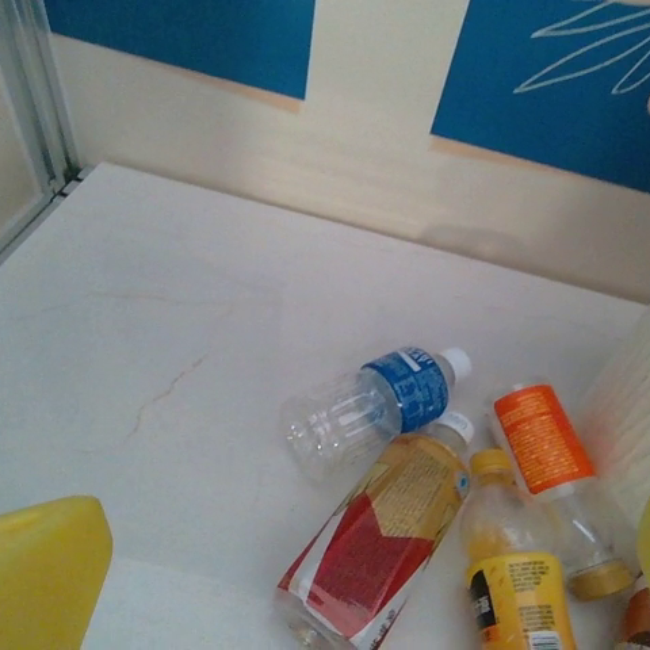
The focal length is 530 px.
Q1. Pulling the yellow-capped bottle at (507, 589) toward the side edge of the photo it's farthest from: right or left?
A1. left

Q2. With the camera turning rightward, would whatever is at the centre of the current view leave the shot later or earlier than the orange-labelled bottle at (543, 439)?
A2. earlier

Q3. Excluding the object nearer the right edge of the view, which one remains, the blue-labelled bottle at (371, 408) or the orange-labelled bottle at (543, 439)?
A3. the blue-labelled bottle

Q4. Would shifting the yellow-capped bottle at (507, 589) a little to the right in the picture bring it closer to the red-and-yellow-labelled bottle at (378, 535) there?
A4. no

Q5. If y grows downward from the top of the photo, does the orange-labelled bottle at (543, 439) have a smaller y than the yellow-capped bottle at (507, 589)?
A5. yes

